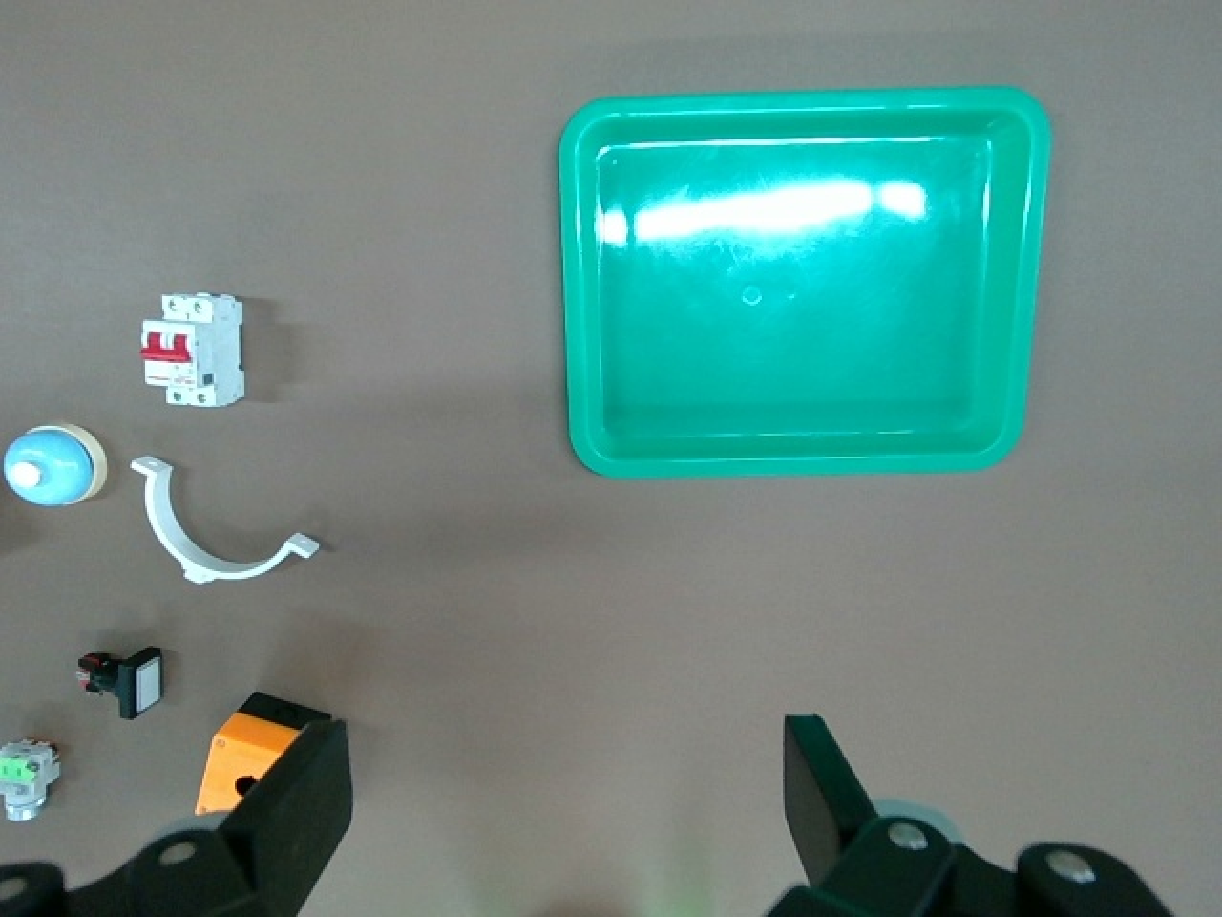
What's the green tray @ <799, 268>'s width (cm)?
The span of the green tray @ <799, 268> from edge to edge is 33.1 centimetres.

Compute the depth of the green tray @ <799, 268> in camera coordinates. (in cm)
The depth of the green tray @ <799, 268> is 54.1 centimetres.

